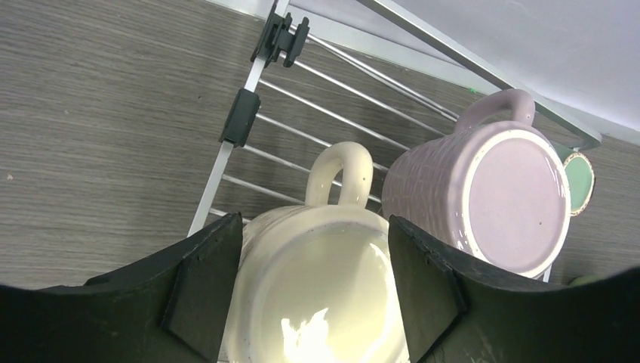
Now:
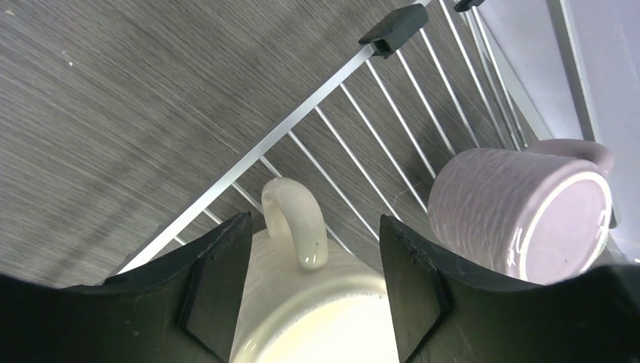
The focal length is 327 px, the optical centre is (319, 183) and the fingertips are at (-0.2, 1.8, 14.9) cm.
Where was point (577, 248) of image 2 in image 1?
[543, 206]
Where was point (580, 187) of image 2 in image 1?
[505, 149]
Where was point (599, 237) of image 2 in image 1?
[565, 194]
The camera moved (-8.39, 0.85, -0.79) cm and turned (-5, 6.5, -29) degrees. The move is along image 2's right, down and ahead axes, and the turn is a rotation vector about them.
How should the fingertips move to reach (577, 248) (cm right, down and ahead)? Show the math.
Same point in image 1: (543, 206)
Lens distortion: small
Corrected for the turn = (543, 206) rotated by (5, -6.5, 29) degrees = (462, 267)
Parallax in x = 462 − 577 = -115 px
Pixels from centre = 462 − 319 = 143 px
Depth = (focal length × move right − pixels from centre × move ahead) ÷ parallax = (327 × (-8.39) − 143 × (-0.79)) ÷ (-115) = (-2743.53 − (-112.97)) ÷ (-115) = -2630.56 ÷ (-115) = 22.9 cm
Right of the camera ≈ 18.3 cm
Down from the camera ≈ 4.6 cm
Offset = (right, down, depth) − fingertips = (18.3, 4.6, 22.9) − (-0.2, 1.8, 14.9) = (18.5, 2.8, 8.0) cm
If I closed now, would that point be between the fingertips? no
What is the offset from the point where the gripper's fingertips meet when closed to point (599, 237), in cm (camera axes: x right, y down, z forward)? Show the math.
Same point in image 1: (565, 194)
Lens distortion: small
Corrected for the turn = (565, 194) rotated by (5, -6.5, 29) degrees = (484, 266)
Parallax in x = 484 − 599 = -115 px
Pixels from centre = 484 − 319 = 165 px
Depth = (focal length × move right − pixels from centre × move ahead) ÷ parallax = (327 × (-8.39) − 165 × (-0.79)) ÷ (-115) = (-2743.53 − (-130.35)) ÷ (-115) = -2613.18 ÷ (-115) = 22.7 cm
Right of the camera ≈ 19.7 cm
Down from the camera ≈ 3.8 cm
Offset = (right, down, depth) − fingertips = (19.7, 3.8, 22.7) − (-0.2, 1.8, 14.9) = (19.9, 2.0, 7.8) cm
If I closed now, would that point be between the fingertips? no
